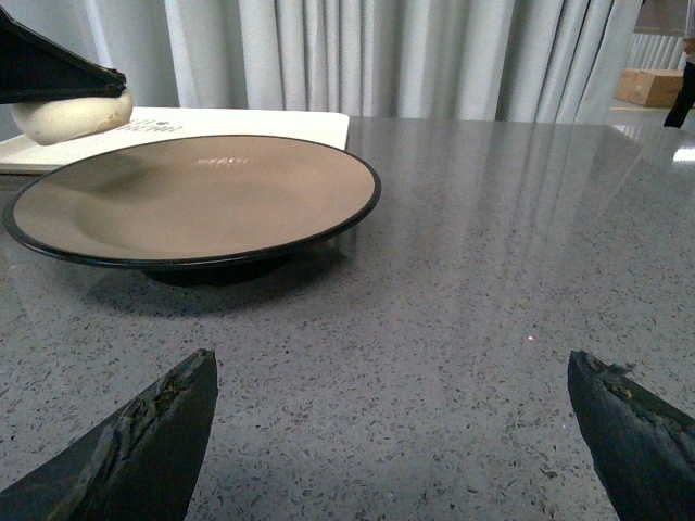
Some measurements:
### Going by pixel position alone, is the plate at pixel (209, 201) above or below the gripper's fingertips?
above

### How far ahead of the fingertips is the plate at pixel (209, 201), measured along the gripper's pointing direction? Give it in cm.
~23.0 cm

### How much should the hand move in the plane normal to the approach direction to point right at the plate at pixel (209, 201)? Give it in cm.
11.3 cm left and 5.1 cm down

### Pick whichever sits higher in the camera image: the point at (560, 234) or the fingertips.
the point at (560, 234)

